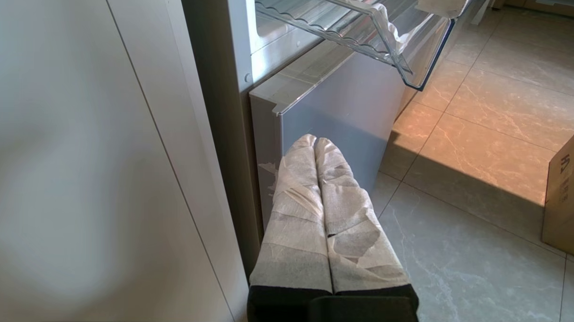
**From the camera, how far is the spot at pixel (562, 37), in inches?**
91.1 inches

**From the camera, how far is the spot at pixel (466, 256), in inches?**
44.3 inches

**From the camera, how far is the spot at pixel (338, 65), in inches?**
17.2 inches

